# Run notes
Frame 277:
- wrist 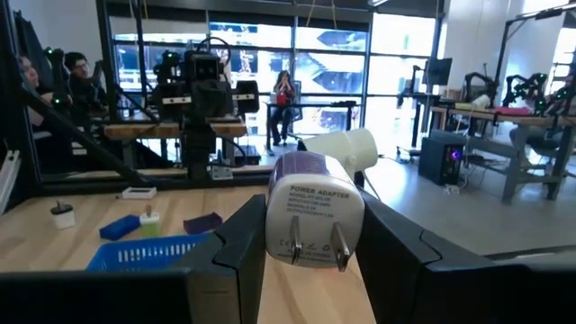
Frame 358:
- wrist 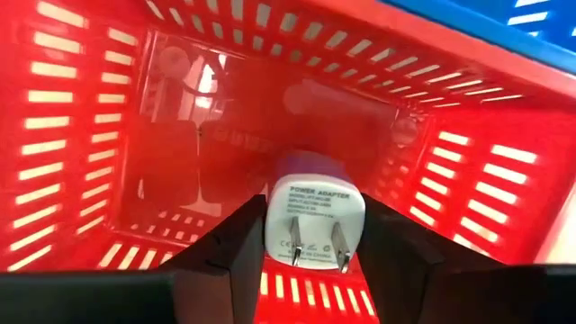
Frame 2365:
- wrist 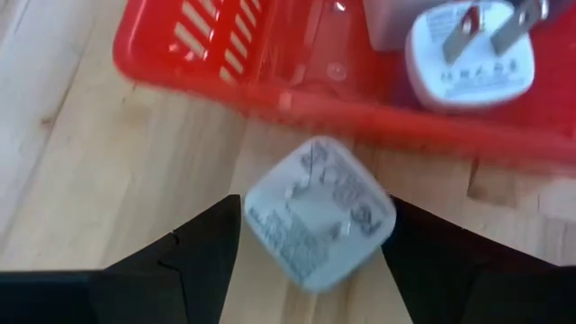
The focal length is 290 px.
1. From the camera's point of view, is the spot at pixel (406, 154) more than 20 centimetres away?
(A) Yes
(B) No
(B) No
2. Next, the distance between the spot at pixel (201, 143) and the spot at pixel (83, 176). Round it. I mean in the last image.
6 centimetres
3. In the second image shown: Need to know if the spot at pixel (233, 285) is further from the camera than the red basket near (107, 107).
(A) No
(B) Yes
(A) No
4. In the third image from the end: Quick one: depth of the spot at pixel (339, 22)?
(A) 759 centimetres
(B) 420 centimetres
(B) 420 centimetres
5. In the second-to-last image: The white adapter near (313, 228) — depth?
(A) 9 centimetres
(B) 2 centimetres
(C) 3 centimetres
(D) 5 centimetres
(A) 9 centimetres
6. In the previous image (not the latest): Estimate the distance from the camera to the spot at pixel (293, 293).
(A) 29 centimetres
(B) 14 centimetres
(B) 14 centimetres
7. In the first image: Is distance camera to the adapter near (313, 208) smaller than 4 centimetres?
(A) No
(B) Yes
(A) No
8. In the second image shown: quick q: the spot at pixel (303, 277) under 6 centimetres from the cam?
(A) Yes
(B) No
(B) No
